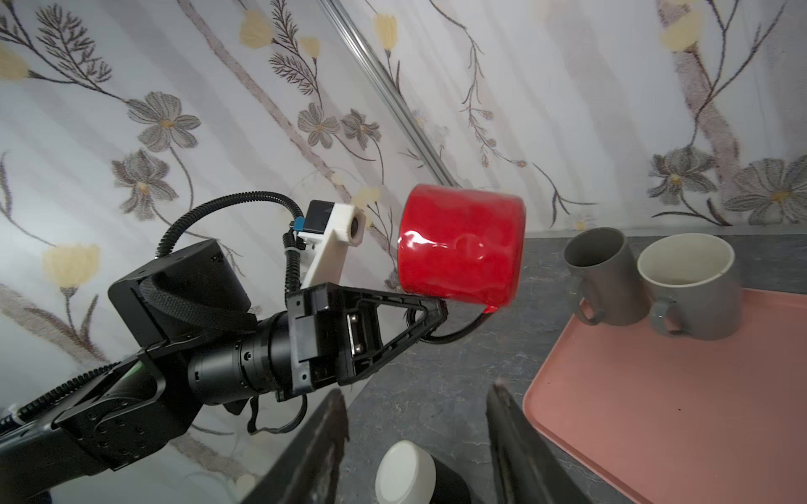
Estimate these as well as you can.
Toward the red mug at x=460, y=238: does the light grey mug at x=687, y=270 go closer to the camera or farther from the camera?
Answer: closer
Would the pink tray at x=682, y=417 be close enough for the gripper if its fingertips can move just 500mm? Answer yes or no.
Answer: yes
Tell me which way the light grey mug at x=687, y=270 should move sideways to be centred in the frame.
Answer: left
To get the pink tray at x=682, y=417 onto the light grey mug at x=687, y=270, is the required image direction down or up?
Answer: up
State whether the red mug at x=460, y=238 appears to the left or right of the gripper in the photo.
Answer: right
